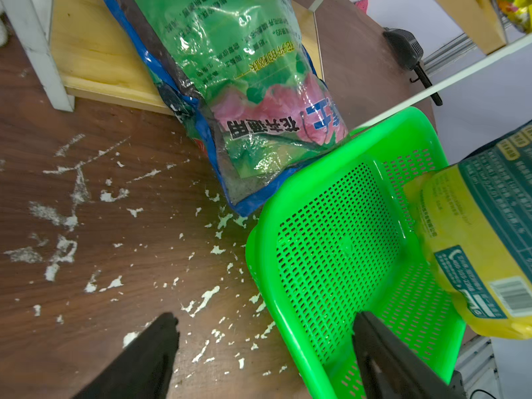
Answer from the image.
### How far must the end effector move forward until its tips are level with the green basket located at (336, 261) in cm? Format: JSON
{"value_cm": 18.6}

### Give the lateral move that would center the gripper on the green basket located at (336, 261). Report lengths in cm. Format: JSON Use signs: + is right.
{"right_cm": 10.6}

